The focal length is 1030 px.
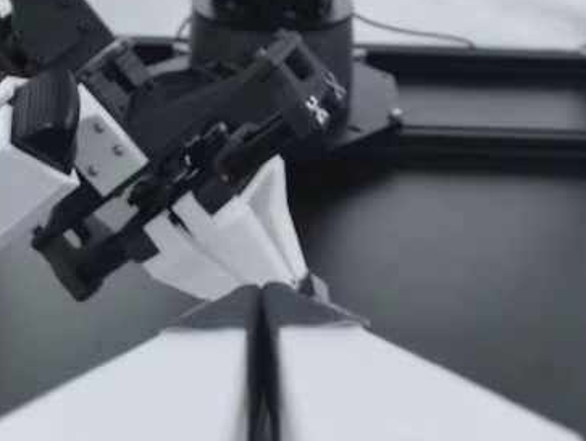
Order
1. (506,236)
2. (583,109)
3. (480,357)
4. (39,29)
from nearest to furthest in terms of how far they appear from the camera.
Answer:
(39,29), (480,357), (506,236), (583,109)

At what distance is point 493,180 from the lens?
2.410 feet

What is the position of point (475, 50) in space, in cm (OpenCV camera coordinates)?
(15.8, -14.7, 90.4)

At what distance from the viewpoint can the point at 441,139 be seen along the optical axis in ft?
2.51

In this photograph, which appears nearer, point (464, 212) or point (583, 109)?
point (464, 212)

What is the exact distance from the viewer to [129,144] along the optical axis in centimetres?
38.3

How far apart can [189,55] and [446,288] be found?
10.69 inches

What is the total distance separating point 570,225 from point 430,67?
262 millimetres

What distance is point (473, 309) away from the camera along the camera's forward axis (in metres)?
0.60

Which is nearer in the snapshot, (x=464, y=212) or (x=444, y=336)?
(x=444, y=336)

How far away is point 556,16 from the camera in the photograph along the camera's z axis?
968 millimetres

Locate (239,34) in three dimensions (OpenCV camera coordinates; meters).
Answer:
(-0.037, -0.127, 0.711)

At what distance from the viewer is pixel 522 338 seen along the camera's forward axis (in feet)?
1.89

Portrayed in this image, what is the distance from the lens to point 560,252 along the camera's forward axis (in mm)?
655

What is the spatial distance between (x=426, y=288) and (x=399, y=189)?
0.391 feet

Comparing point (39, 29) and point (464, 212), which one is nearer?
point (39, 29)

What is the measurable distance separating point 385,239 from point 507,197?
0.11 m

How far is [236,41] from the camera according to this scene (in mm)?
713

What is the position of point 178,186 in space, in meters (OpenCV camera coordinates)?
(-0.045, -0.013, 0.403)

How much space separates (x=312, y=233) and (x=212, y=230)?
26.3 cm

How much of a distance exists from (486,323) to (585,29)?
465mm

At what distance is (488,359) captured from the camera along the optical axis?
1.837ft

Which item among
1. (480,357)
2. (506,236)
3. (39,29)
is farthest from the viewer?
(506,236)
